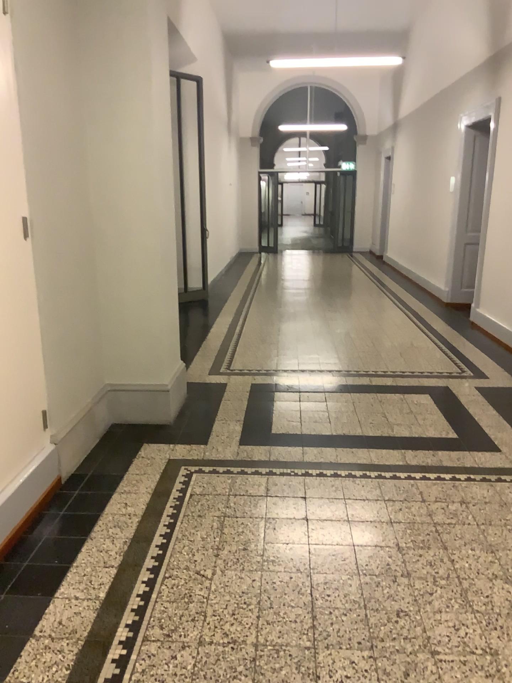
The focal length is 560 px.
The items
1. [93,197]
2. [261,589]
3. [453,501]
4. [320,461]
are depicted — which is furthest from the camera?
[93,197]

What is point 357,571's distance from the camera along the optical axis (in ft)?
7.72

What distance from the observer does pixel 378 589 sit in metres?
2.24

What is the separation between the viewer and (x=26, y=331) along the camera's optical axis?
2736 millimetres

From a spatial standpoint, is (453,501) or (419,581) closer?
(419,581)

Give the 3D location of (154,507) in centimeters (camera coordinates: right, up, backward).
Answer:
(-50, -87, -283)

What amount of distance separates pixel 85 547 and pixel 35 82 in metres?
2.17

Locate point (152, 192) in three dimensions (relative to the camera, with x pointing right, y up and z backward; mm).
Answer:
(-644, 888, -3537)

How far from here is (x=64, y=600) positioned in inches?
85.5

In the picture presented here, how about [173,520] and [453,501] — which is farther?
[453,501]

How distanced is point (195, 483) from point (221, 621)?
1.05 meters

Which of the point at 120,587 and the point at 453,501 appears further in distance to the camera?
the point at 453,501

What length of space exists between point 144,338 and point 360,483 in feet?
5.54

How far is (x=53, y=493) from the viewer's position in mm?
2920

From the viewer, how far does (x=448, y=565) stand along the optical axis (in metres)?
2.39

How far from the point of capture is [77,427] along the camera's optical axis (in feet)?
10.8

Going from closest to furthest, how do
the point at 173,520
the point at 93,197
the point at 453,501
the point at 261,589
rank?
the point at 261,589
the point at 173,520
the point at 453,501
the point at 93,197

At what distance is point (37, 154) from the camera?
2.73 m

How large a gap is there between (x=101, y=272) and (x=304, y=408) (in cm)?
172

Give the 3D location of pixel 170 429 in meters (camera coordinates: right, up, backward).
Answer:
(-0.56, -0.64, -3.79)

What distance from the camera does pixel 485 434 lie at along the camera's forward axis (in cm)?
368

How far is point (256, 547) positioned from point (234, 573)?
20 centimetres

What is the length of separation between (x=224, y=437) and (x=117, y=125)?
2.06 metres
